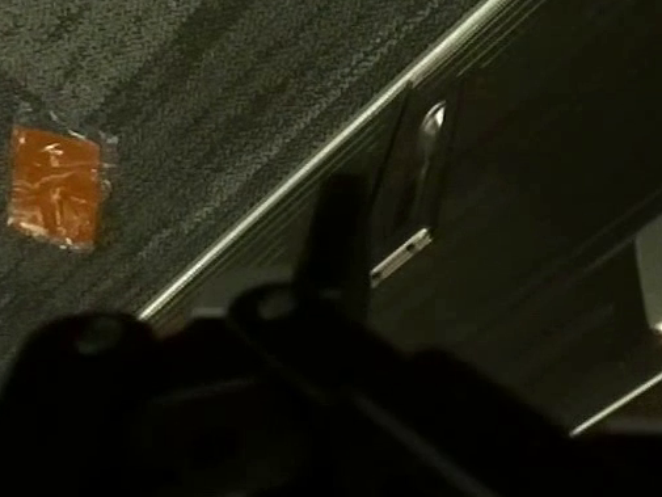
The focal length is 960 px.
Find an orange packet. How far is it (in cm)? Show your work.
Position in the image: (57, 189)
Endpoints: (9, 181), (103, 196)
Apparent size = √((103 − 9)² + (196 − 181)²) = 95 px
Physical size ≈ 11.4 cm
Distance from the camera = focal length × physical size ÷ apparent size = 960 × 11.4 ÷ 95 = 115.2 cm
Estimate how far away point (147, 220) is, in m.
1.17
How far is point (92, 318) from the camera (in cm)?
10.6
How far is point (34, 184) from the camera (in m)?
1.16
